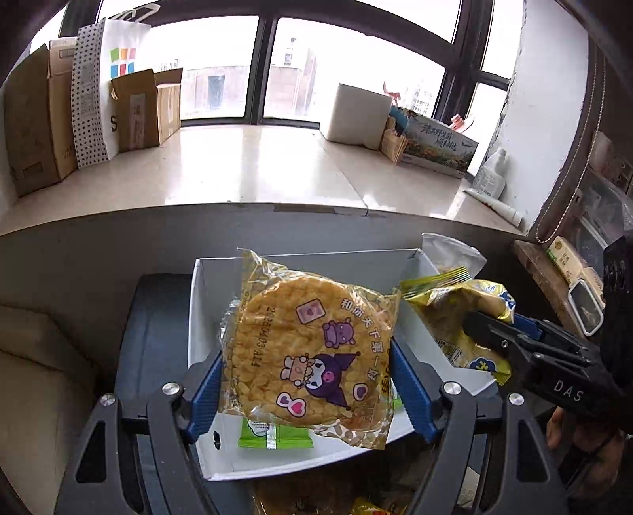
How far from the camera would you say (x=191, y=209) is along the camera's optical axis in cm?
29.5

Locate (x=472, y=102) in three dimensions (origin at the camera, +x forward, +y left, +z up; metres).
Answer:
(0.612, -0.627, 0.674)

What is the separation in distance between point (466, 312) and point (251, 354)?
0.14 metres

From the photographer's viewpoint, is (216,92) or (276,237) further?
(216,92)

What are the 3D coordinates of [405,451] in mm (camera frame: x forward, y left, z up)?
(229, -116, -221)

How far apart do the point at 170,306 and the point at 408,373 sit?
1.133 ft

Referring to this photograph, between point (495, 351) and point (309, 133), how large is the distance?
0.73 metres

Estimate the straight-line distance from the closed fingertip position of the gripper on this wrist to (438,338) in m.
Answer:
0.10

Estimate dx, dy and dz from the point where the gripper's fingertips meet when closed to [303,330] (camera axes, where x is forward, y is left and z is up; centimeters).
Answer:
(-2.1, 0.4, 0.9)

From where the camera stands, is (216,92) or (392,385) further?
(216,92)

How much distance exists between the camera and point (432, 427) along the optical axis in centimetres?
6.1

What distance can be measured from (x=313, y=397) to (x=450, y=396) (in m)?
0.06

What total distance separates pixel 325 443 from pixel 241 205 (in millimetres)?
317

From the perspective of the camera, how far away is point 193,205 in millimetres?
293

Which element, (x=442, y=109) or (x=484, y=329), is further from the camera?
(x=442, y=109)

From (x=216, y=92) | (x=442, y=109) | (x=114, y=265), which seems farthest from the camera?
(x=442, y=109)

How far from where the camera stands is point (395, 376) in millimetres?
101

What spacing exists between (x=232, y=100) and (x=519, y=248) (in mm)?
966

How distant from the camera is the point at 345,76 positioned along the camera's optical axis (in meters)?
0.63

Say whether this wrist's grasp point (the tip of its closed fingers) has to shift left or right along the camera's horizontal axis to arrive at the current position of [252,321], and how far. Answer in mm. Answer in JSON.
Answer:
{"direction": "left", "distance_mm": 27}

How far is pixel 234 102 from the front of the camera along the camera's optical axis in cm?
63.0

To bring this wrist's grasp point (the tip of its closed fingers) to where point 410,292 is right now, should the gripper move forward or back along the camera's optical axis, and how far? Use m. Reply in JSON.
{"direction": "forward", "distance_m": 0.042}

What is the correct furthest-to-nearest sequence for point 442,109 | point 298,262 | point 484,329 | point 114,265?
point 442,109 > point 114,265 > point 298,262 > point 484,329

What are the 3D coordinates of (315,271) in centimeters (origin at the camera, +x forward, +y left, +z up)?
(28.9, -0.3, 0.3)

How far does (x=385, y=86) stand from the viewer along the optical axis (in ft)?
1.93

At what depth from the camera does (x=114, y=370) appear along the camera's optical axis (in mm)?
552

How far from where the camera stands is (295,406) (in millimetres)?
93
